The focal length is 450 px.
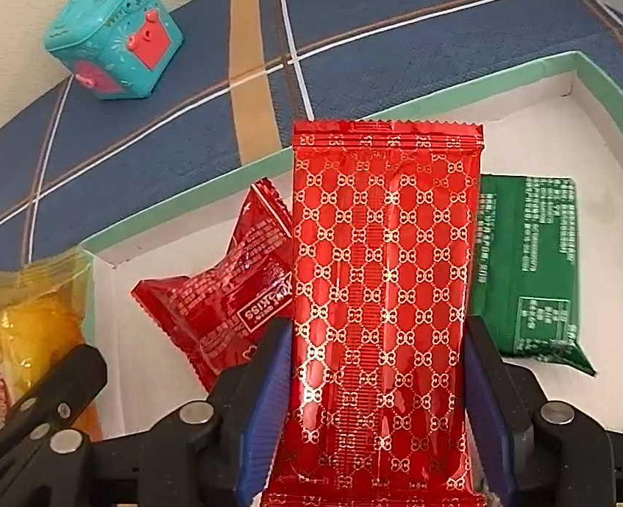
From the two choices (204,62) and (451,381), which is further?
(204,62)

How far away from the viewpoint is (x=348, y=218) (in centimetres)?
11.8

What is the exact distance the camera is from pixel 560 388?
15.2 cm

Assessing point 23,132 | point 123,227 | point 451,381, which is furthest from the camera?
point 23,132

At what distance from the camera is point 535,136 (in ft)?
0.640

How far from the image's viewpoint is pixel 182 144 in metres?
0.275

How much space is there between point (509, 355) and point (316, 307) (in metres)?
0.079

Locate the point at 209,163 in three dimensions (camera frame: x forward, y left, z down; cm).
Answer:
(25.9, 6.1, -5.2)

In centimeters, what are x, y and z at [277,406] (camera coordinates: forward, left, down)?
(10.0, 0.8, 3.5)

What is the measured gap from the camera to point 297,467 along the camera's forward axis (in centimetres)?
11.2

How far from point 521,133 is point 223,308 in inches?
6.27

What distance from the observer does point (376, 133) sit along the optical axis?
0.389 ft

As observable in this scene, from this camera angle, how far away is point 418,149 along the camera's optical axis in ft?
0.381

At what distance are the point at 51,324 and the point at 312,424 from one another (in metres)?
0.105

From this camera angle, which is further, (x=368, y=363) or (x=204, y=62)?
(x=204, y=62)

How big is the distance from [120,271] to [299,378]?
0.587 ft

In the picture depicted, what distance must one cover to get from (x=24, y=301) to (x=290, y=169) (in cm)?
13.6

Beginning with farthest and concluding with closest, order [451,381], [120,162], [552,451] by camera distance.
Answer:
[120,162] > [451,381] > [552,451]

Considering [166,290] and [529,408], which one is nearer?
[529,408]

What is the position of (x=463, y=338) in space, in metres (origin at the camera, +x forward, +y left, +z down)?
(0.110, -0.038, 0.022)

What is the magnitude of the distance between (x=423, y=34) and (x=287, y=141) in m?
0.104

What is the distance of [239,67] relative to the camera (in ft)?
0.930

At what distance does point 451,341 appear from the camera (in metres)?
0.110
